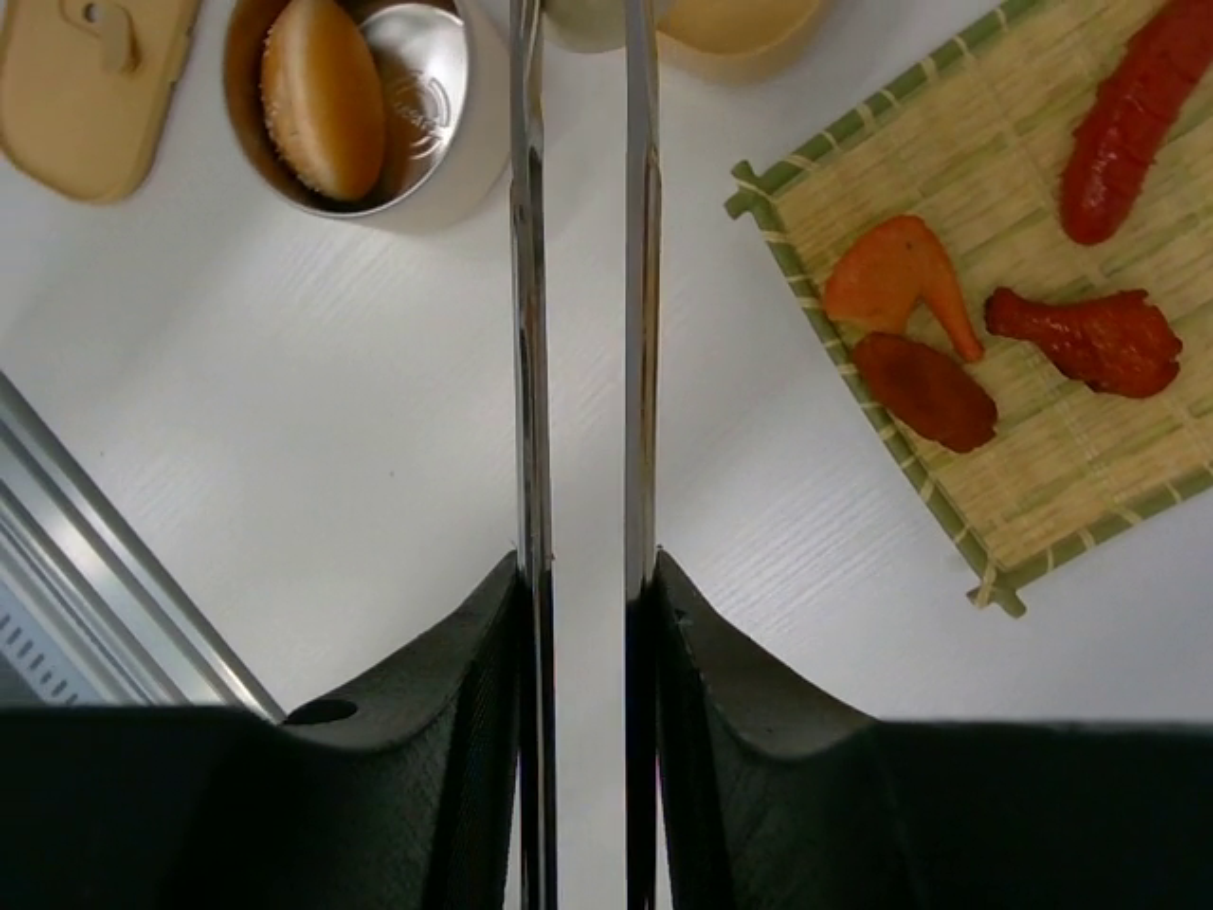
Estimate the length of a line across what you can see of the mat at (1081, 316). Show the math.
Actual size: about 21.0 cm
Opposite edges: (921, 64), (1194, 494)
Apparent size = sqrt((1194 - 921)^2 + (494 - 64)^2) = 509 px
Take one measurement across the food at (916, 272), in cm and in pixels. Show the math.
Actual size: about 4.3 cm
Opposite edges: (899, 333), (929, 227)
Apparent size = sqrt((929 - 899)^2 + (333 - 227)^2) = 110 px
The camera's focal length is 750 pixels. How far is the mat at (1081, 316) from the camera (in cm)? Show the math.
Distance = focal length * actual size / apparent size = 750 * 21.0 / 509 = 30.9 cm
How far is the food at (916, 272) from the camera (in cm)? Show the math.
Distance = focal length * actual size / apparent size = 750 * 4.3 / 110 = 29.3 cm
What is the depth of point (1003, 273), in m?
0.310
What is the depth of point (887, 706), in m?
0.354
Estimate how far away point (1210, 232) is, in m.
0.292
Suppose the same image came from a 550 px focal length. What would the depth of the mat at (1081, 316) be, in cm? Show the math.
Distance = focal length * actual size / apparent size = 550 * 21.0 / 509 = 22.7 cm
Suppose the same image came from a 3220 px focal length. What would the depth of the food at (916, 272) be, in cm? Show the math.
Distance = focal length * actual size / apparent size = 3220 * 4.3 / 110 = 125.9 cm
